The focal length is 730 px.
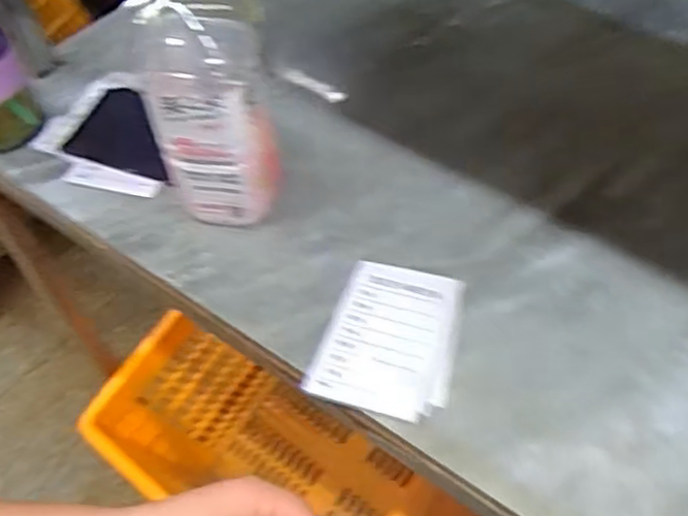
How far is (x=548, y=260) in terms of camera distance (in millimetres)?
610

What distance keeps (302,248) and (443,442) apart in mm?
215

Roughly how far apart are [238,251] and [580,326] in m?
0.290

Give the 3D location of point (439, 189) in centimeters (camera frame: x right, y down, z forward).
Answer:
(8.8, -6.2, 66.8)

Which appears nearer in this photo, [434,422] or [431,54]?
[434,422]

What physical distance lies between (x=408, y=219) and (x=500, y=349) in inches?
5.96

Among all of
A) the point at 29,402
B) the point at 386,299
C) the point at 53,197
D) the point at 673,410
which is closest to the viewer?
the point at 673,410

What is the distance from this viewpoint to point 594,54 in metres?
0.771

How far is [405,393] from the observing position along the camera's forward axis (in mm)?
527

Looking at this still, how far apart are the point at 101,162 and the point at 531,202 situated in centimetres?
40.2

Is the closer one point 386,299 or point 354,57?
point 386,299

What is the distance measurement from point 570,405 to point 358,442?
87.3 cm

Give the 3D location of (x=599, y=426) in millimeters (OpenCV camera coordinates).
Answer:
(182, 120, 501)

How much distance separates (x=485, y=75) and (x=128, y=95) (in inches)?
14.28

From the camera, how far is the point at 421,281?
23.36 inches

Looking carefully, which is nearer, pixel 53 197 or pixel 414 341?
pixel 414 341

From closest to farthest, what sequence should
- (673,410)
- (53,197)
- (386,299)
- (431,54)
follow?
1. (673,410)
2. (386,299)
3. (53,197)
4. (431,54)

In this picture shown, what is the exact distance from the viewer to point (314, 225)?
0.649m

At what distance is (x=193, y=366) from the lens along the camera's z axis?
121.6 cm

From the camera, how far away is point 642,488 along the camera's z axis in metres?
0.470

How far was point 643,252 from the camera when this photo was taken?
1.982 ft

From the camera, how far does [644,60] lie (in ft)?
2.483

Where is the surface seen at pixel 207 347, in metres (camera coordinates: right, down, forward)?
(-0.222, 0.148, 1.224)
